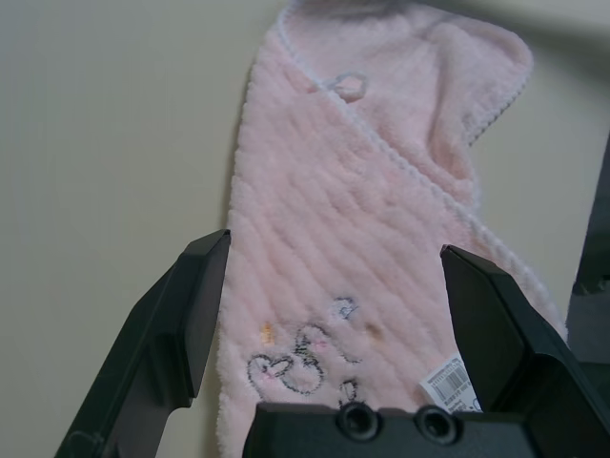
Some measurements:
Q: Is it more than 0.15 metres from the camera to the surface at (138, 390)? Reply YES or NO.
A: NO
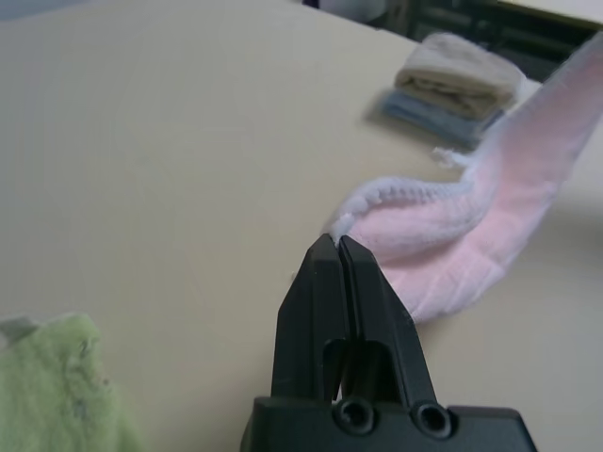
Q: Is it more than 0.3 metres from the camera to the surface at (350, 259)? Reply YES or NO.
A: NO
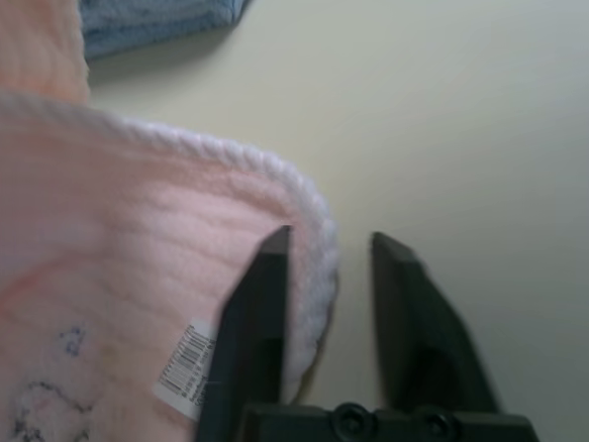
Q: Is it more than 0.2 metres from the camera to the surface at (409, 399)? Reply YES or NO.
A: NO
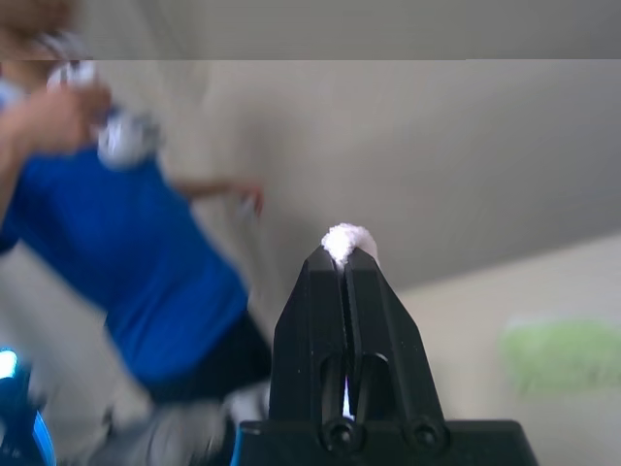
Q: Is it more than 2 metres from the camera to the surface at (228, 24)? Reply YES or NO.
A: NO
